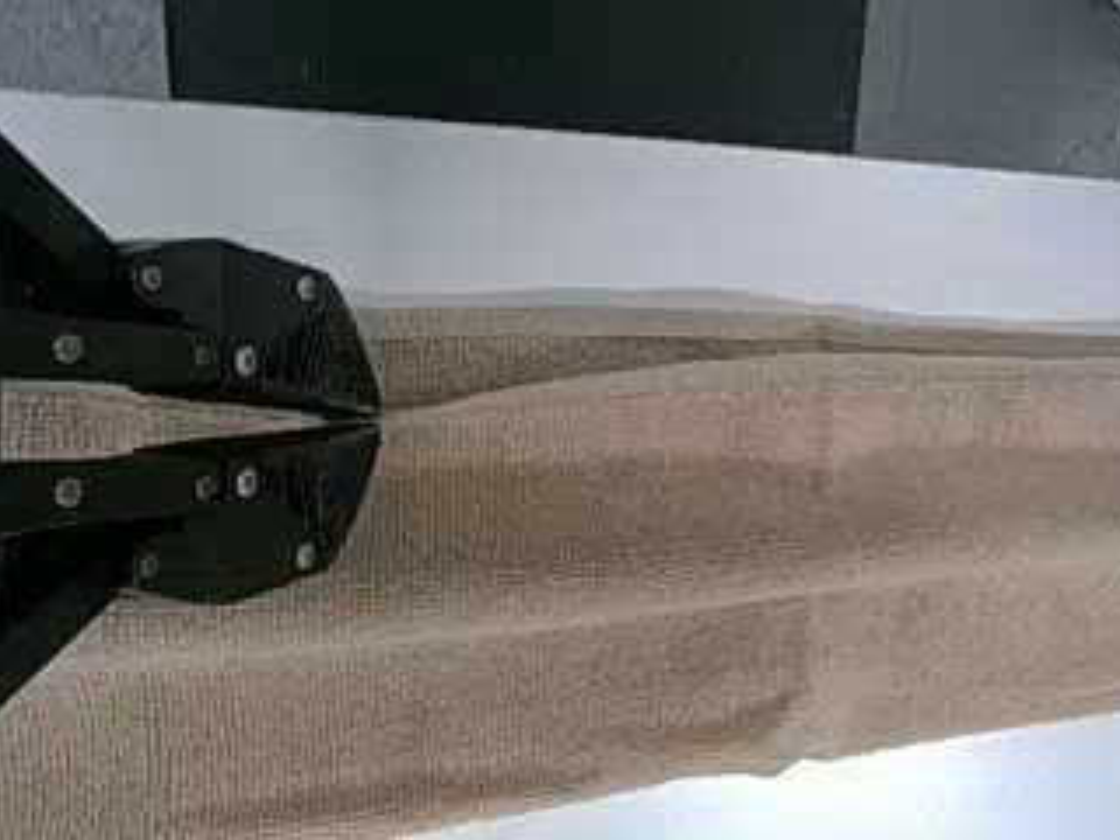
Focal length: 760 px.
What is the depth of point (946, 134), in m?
1.081
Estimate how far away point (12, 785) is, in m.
0.197
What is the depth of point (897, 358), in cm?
25.6
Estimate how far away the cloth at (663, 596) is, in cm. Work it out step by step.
Actual span ≈ 15.1 cm
Opposite edges: (663, 313), (663, 778)
Apparent span = 778 - 313 = 465 px
Distance from the camera = focal length * actual span / apparent span = 760 * 15.1 / 465 = 24.7 cm
